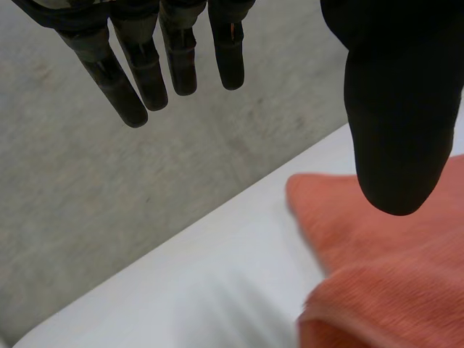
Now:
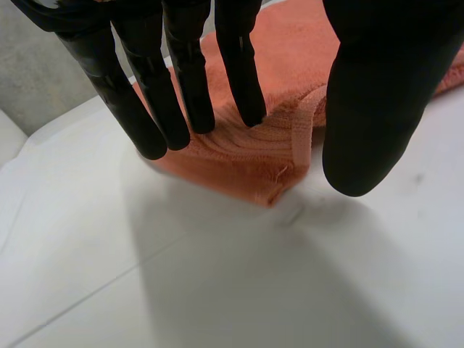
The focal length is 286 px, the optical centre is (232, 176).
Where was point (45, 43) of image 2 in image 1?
[45, 249]
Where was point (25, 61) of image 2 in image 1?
[23, 268]
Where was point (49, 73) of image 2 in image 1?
[45, 275]
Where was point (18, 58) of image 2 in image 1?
[17, 266]
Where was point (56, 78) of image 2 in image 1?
[51, 279]
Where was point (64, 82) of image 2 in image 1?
[59, 281]
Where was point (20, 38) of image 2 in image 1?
[23, 249]
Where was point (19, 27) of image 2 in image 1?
[23, 239]
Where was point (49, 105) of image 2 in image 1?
[41, 307]
